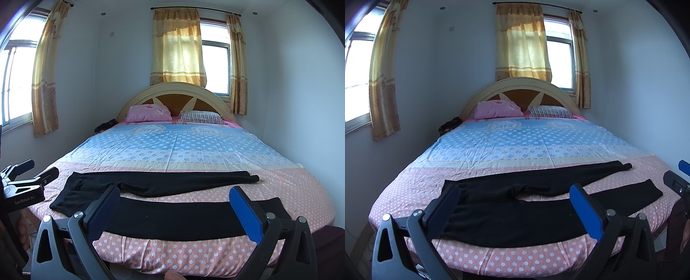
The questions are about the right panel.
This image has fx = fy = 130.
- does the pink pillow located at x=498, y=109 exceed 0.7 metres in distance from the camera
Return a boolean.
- true
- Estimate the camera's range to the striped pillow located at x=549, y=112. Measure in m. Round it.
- I'd estimate 1.7 metres.
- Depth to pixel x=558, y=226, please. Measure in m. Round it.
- About 0.3 metres.
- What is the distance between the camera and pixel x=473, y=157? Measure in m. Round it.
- Looks like 0.7 metres.
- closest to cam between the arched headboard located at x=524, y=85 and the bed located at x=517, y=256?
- The bed sits closer.
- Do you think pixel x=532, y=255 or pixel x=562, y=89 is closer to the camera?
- Should be pixel x=532, y=255.
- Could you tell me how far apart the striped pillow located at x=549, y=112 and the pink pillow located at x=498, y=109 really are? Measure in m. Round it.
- About 0.7 metres.
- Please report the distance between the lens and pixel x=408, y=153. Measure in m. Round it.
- 1.2 metres from the camera.
